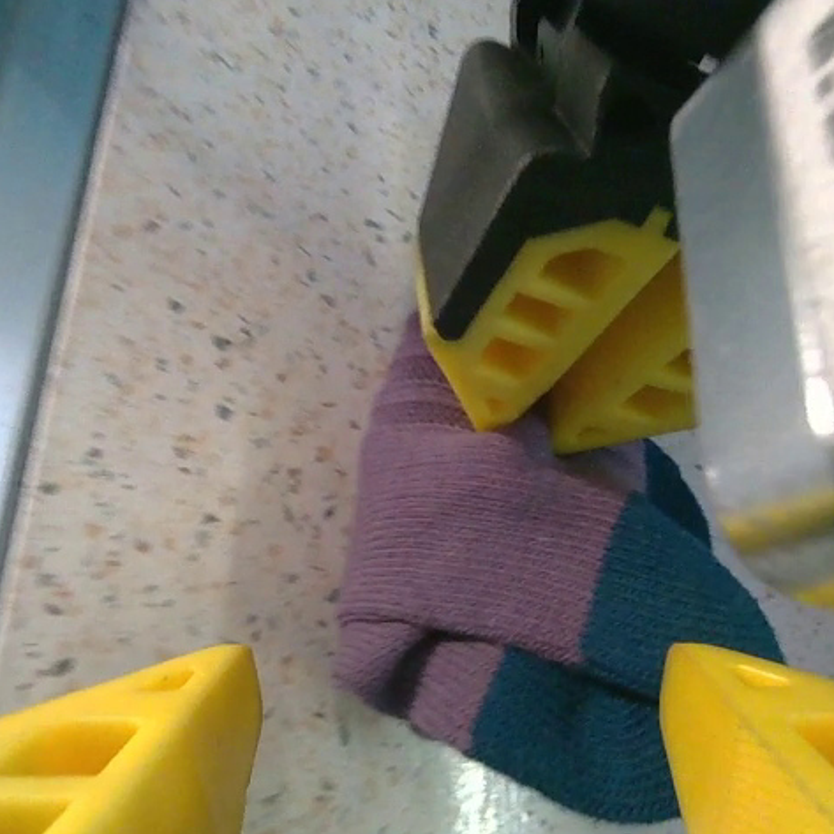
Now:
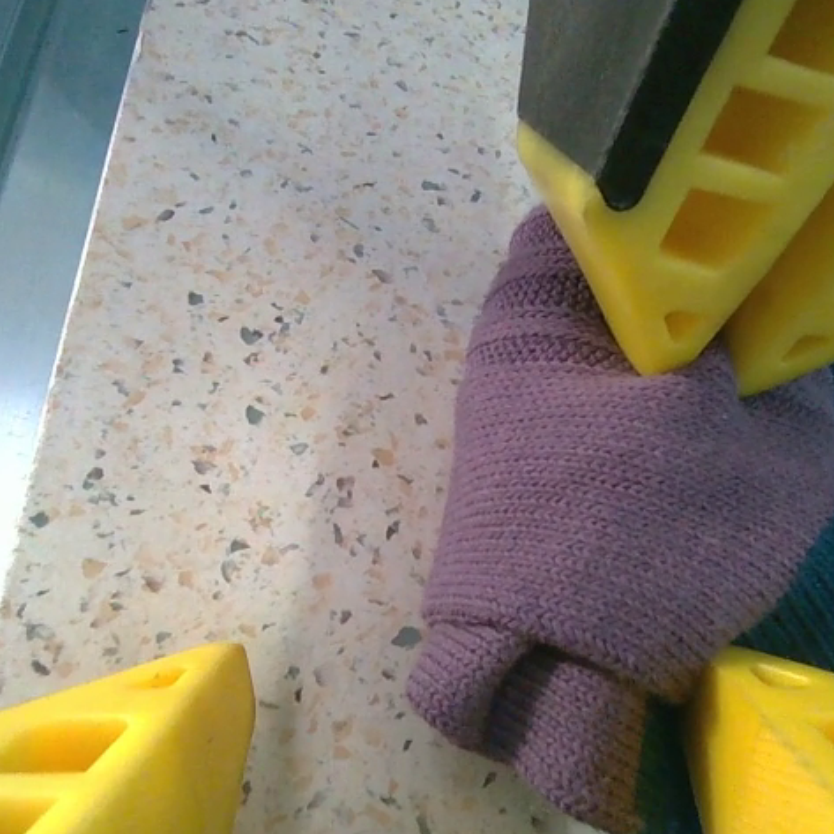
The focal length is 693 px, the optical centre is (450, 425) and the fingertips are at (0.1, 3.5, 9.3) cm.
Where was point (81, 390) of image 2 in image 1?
[80, 379]
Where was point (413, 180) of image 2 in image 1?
[358, 217]
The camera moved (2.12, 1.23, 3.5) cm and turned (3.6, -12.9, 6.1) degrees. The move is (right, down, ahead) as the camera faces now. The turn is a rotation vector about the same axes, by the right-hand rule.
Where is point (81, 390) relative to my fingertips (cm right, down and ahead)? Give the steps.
Match in image 1: (80, 379)
Lens distortion: small
Corrected for the turn = (80, 379) rotated by (-3.6, 12.9, -6.1) degrees = (261, 453)
Parallax in x = 261 - 81 = 180 px
Pixels from centre = 261 - 450 = -189 px
Depth = (focal length * move right - pixels from centre * move ahead) / parallax = (693 * 2.12 - (-189) * 3.5) / 180 = (1469.16 - (-661.5)) / 180 = 2130.66 / 180 = 11.8 cm
Right of the camera = (x - centre x) * depth / focal length = (81 - 450) * 11.8 / 693 = -6.3 cm
Down from the camera = (y - centre y) * depth / focal length = (390 - 425) * 11.8 / 693 = -0.6 cm
From the fingertips = (right, down, depth) - fingertips = (-6.3, -0.6, 11.8) - (0.1, 3.5, 9.3) = (-6.4, -4.1, 2.5) cm
Between the fingers? no
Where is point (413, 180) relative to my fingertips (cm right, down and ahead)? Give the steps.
Match in image 1: (358, 217)
Lens distortion: small
Corrected for the turn = (358, 217) rotated by (-3.6, 12.9, -6.1) degrees = (496, 268)
Parallax in y = 268 - 180 = 88 px
Pixels from centre = 268 - 425 = -157 px
Depth = (focal length * move down - pixels from centre * move ahead) / parallax = (693 * 1.23 - (-157) * 3.5) / 88 = (852.39 - (-549.5)) / 88 = 1401.89 / 88 = 15.9 cm
Right of the camera = (x - centre x) * depth / focal length = (413 - 450) * 15.9 / 693 = -0.8 cm
Down from the camera = (y - centre y) * depth / focal length = (180 - 425) * 15.9 / 693 = -5.6 cm
From the fingertips = (right, down, depth) - fingertips = (-0.8, -5.6, 15.9) - (0.1, 3.5, 9.3) = (-0.9, -9.1, 6.6) cm
Between the fingers? no
